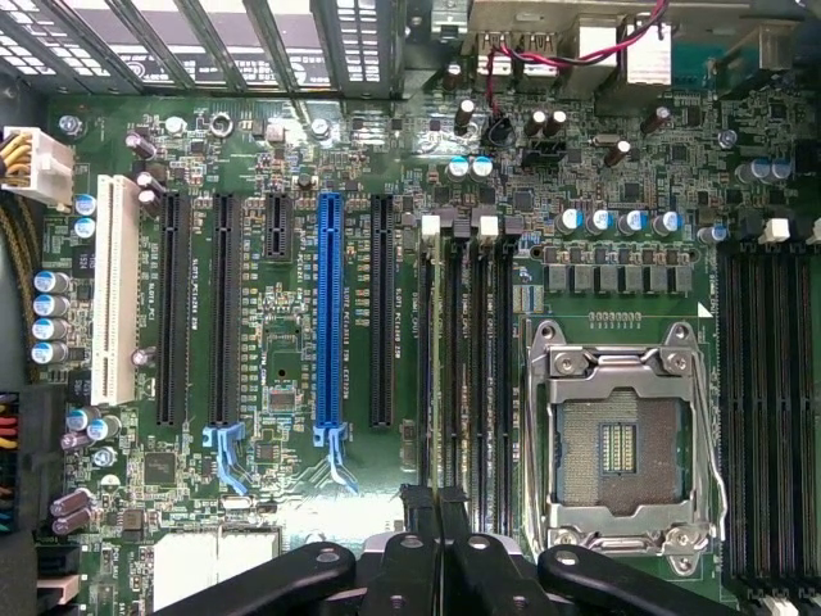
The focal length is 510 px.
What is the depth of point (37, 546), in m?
0.193
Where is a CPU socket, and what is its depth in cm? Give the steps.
Location: (622, 480)
Endpoints: (622, 553), (626, 345)
Apparent size = √((626 − 622)² + (553 − 345)²) = 208 px
Real size ≈ 8.3 cm
Distance = focal length × real size ÷ apparent size = 510 × 8.3 ÷ 208 = 20.4 cm
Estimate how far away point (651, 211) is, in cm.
21.0
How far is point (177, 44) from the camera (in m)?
0.172
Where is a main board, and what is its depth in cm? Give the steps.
Location: (352, 272)
Endpoints: (68, 355), (718, 347)
Apparent size = √((718 − 68)² + (355 − 347)²) = 650 px
Real size ≈ 26.3 cm
Distance = focal length × real size ÷ apparent size = 510 × 26.3 ÷ 650 = 20.6 cm
